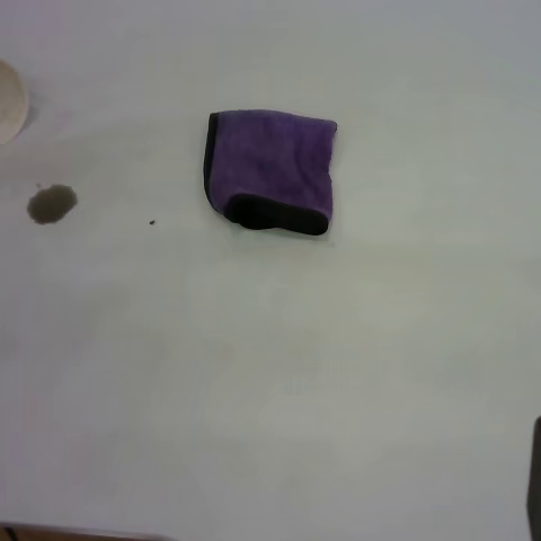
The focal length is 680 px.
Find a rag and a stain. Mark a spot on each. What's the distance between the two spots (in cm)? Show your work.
Rag: pixel (272, 168), depth: about 58.7 cm
Stain: pixel (52, 204), depth: about 57.6 cm
Offset in the image plane: about 18.4 cm
Depth offset = 58.7 - 57.6 = 1.1 cm
Distance = sqrt(offset in the image plane^2 + depth offset^2) = sqrt(18.4^2 + 1.1^2) = 18.4 cm
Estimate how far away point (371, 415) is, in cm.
48.3
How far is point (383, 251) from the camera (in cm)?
55.2
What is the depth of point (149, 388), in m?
0.494
